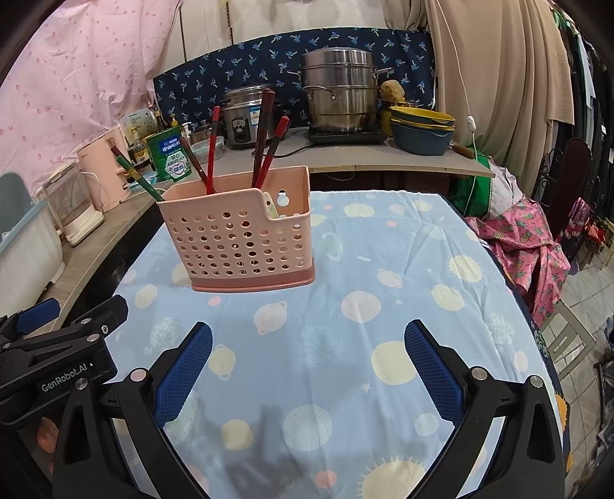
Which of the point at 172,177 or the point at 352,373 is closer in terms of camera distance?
the point at 352,373

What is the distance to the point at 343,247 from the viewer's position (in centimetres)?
37.3

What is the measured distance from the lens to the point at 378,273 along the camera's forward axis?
32.2 cm

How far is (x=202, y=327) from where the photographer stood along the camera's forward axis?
0.095 meters

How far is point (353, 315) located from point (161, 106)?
4.619ft

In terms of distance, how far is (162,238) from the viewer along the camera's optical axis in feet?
1.435

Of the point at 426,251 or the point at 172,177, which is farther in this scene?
the point at 172,177

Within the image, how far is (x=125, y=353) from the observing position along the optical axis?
239 millimetres

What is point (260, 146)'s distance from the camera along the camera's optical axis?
0.689 ft

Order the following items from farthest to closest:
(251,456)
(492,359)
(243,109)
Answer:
(243,109)
(492,359)
(251,456)

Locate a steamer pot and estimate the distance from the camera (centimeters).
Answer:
[337, 90], 63.0 centimeters

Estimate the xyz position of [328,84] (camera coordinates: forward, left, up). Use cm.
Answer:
(63.0, -6.5, 57.0)

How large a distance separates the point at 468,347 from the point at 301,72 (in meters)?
0.914

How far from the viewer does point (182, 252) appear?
0.283 metres

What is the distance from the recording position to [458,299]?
0.271m

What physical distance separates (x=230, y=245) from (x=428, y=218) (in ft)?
1.213

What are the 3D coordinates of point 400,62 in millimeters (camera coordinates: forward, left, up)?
(754, -424, 897)

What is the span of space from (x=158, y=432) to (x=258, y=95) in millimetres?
974
